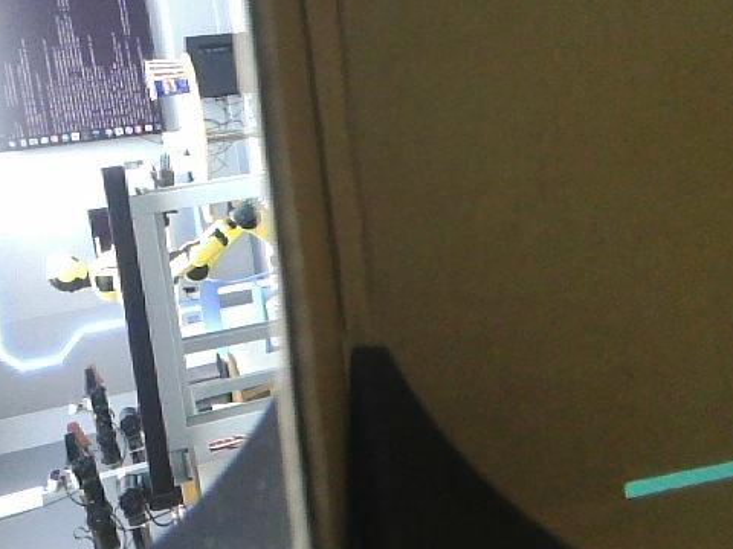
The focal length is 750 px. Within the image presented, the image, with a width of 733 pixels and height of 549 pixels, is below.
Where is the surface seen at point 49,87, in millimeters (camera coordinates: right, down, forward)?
(-1798, -1061, 4163)

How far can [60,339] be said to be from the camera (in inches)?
176.68

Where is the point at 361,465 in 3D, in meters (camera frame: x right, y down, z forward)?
(-0.001, 0.023, 0.093)

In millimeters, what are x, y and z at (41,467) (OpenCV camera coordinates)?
(-1846, 1093, 4371)

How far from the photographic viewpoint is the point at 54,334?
4.475m

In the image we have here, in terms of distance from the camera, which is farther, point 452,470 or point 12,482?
point 12,482

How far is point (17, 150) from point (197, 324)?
1.733 metres

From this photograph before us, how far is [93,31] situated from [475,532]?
4589 millimetres

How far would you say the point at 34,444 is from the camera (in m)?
4.568

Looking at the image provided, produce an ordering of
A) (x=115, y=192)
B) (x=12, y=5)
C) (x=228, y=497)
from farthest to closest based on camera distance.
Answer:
1. (x=12, y=5)
2. (x=115, y=192)
3. (x=228, y=497)

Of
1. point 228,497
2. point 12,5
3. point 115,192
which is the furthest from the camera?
point 12,5

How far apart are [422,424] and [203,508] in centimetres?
2.9

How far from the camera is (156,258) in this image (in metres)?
1.524

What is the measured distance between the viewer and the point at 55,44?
13.526 feet

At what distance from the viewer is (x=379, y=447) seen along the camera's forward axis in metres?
0.088

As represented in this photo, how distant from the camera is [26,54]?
410.0 centimetres

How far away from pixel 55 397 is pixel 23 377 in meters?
0.220

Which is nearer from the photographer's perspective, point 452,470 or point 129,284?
point 452,470

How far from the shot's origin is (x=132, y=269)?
1500 mm

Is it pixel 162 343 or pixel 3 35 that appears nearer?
pixel 162 343

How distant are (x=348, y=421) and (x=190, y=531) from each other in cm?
3.6

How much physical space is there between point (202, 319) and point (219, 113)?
3.569ft

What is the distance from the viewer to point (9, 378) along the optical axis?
14.677 feet
